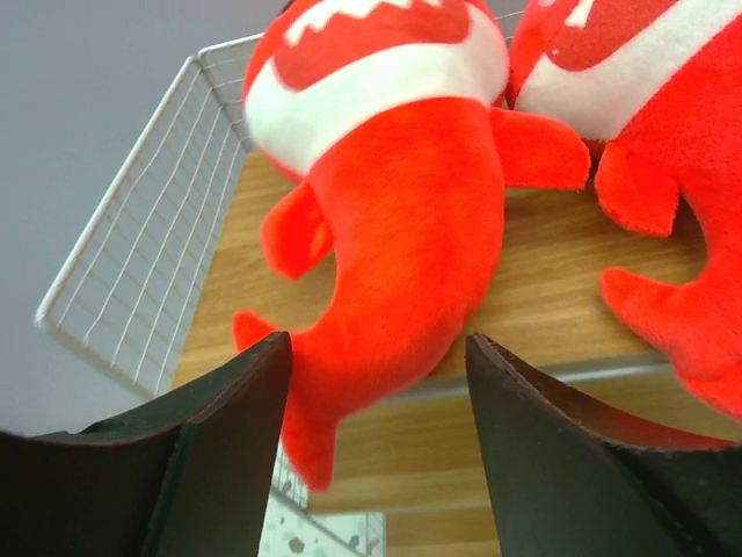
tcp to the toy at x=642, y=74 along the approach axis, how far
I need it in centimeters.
About 7.6 cm, forward only.
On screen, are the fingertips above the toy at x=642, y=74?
No.
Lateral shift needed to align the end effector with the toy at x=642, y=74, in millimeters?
Close to 93 mm to the right.
